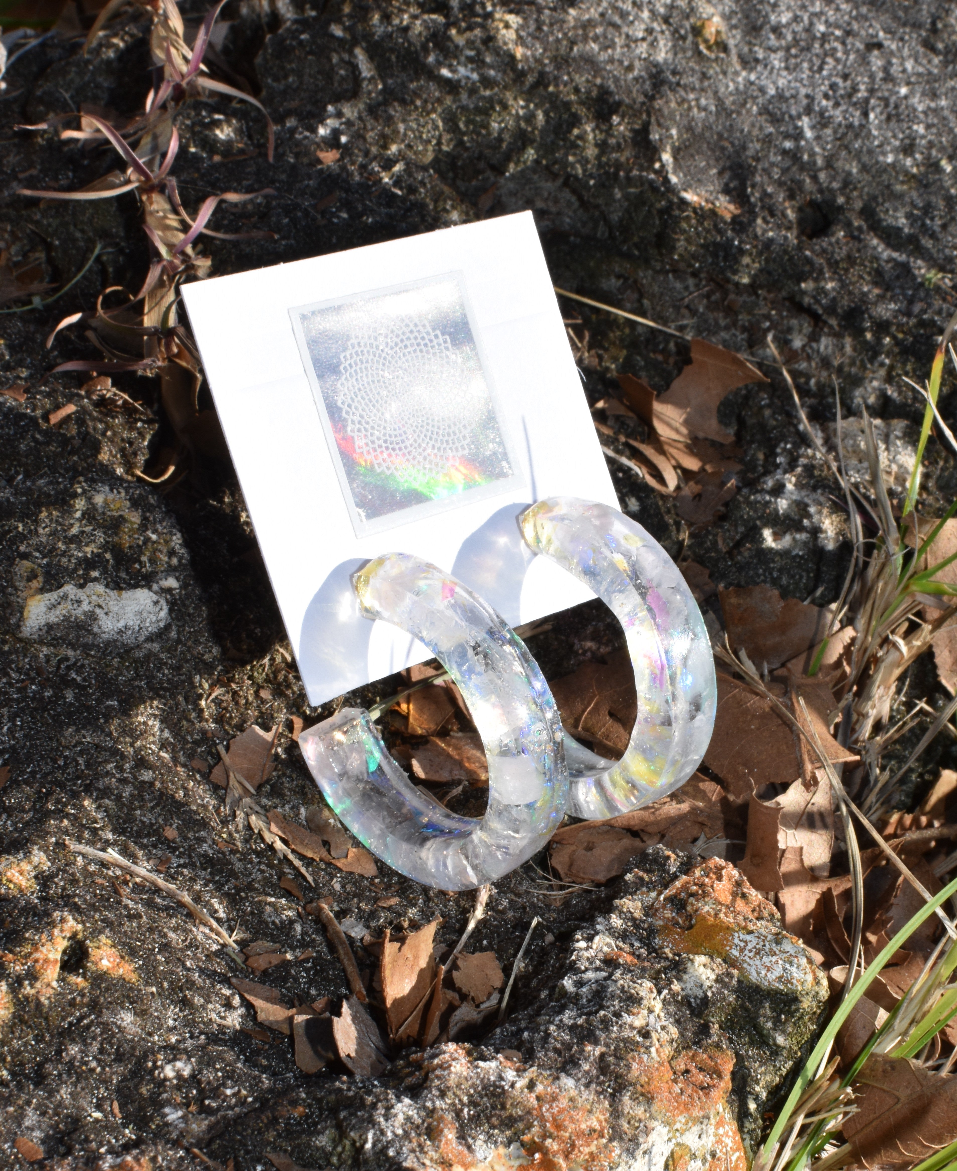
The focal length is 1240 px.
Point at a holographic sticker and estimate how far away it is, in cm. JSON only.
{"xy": [404, 402], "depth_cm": 18.2}
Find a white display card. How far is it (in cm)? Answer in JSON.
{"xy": [397, 426], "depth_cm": 18.2}
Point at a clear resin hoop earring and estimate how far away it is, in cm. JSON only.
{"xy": [493, 715], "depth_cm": 15.8}
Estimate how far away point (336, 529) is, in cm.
17.8
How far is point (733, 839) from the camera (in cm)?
17.9
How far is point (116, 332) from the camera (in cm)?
18.7
